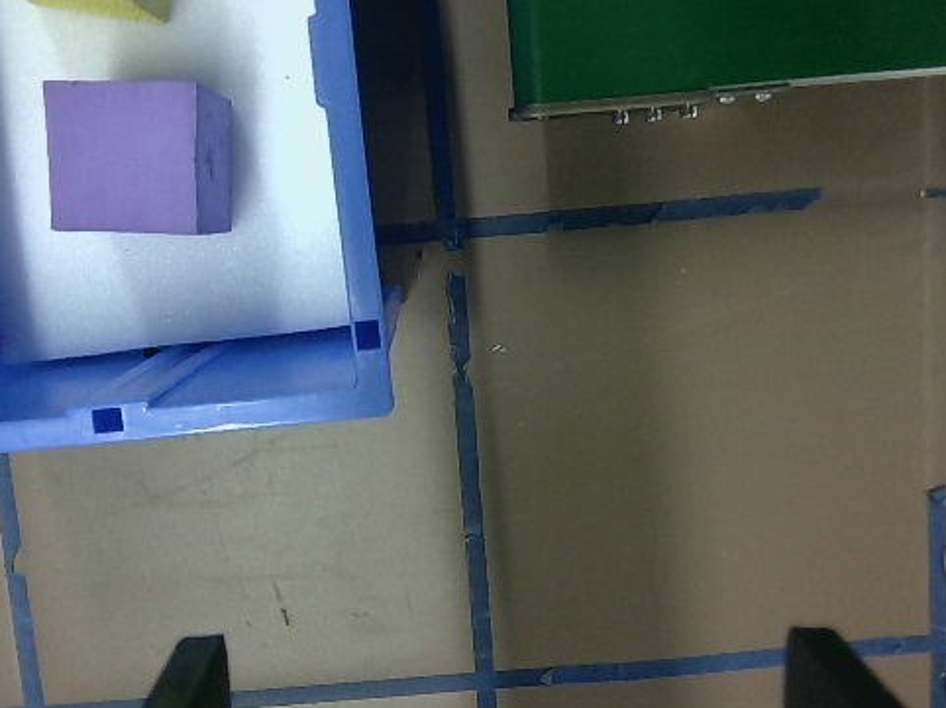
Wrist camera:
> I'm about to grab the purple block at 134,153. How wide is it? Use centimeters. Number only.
7.9
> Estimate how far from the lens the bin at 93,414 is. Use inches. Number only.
12.7
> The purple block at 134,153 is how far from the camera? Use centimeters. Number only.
35.6
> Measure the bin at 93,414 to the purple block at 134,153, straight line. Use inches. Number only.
4.1
